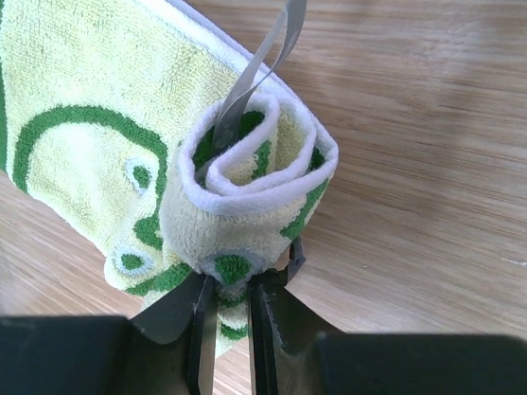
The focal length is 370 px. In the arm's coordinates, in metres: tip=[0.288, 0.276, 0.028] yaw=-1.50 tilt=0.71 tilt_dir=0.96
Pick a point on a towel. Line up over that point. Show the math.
Towel: at (94, 91)
Spot straight below the gripper: (253, 247)
Offset right in the picture ≈ -0.064 m
Offset up in the picture ≈ 0.063 m
Picture right, in the arm's axes = (cos(yaw), sin(yaw)) = (cos(-1.50), sin(-1.50)) = (0.071, -0.997)
Picture up, in the arm's axes = (-sin(yaw), cos(yaw)) = (0.997, 0.071)
Move = offset right · picture right + offset up · picture up = -0.064 · (0.071, -0.997) + 0.063 · (0.997, 0.071) = (0.058, 0.068) m
Target = tip + move = (0.288, 0.276) + (0.058, 0.068) = (0.346, 0.344) m
Distance to move = √(0.058² + 0.068²) = 0.089 m
Already lined up (within 0.02 m)? 0.089 ≥ 0.02, so no
